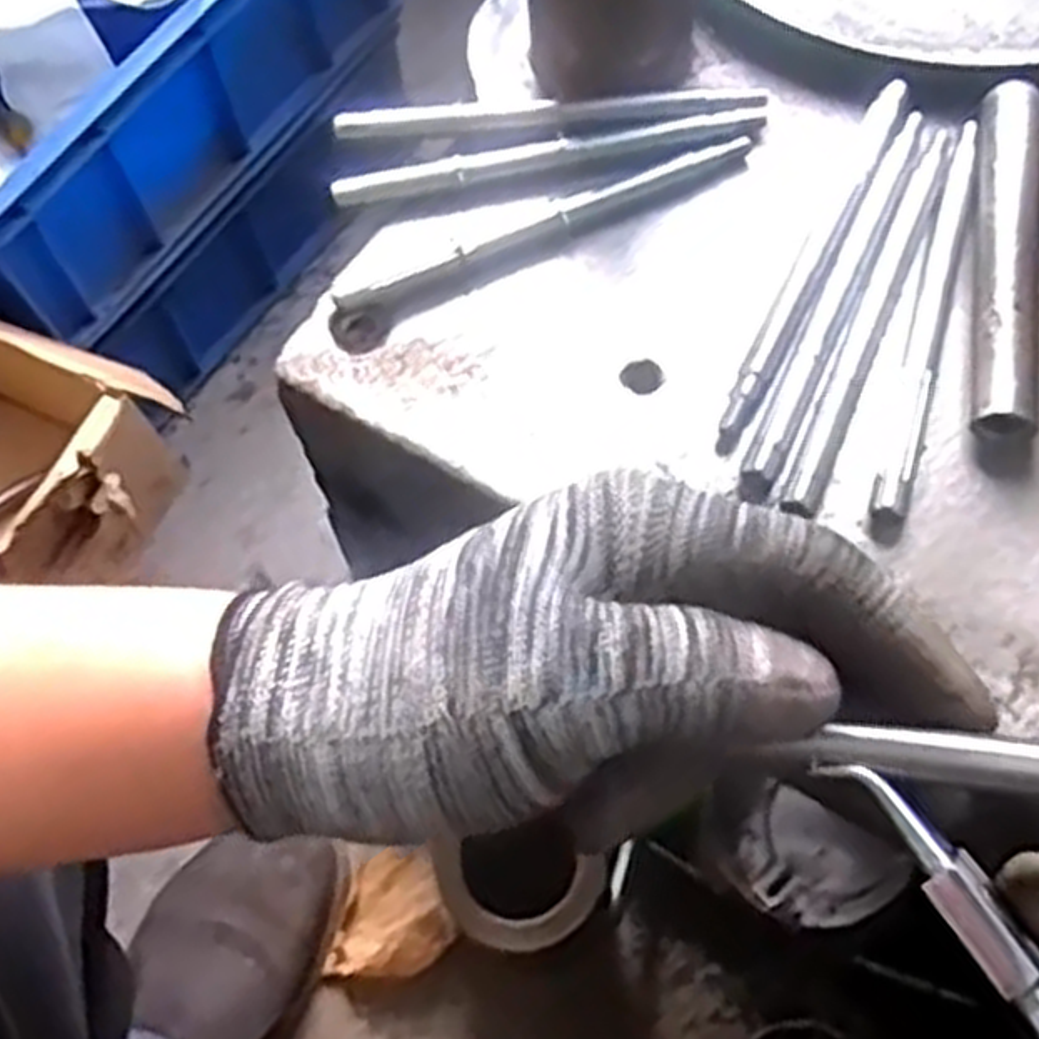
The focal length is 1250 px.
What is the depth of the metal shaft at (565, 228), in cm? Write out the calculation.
Endpoints: (336, 313), (752, 144)
Physical size ≈ 16.3 cm
Apparent size = sqrt((752 - 336)^2 + (313 - 144)^2) = 449 px
Distance = focal length * physical size / apparent size = 1250 * 16.3 / 449 = 45.4 cm
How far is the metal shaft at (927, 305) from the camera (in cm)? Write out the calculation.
Endpoints: (975, 125), (881, 544)
Physical size ≈ 14.8 cm
Apparent size = sqrt((975 - 881)^2 + (544 - 125)^2) = 429 px
Distance = focal length * physical size / apparent size = 1250 * 14.8 / 429 = 43.1 cm
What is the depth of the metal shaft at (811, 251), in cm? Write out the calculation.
Endpoints: (902, 83), (718, 453)
Physical size ≈ 14.6 cm
Apparent size = sqrt((902 - 718)^2 + (453 - 83)^2) = 413 px
Distance = focal length * physical size / apparent size = 1250 * 14.6 / 413 = 44.2 cm
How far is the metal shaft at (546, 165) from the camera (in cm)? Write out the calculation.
Endpoints: (333, 198), (765, 121)
Physical size ≈ 16.4 cm
Apparent size = sqrt((765 - 333)^2 + (198 - 121)^2) = 439 px
Distance = focal length * physical size / apparent size = 1250 * 16.4 / 439 = 46.7 cm
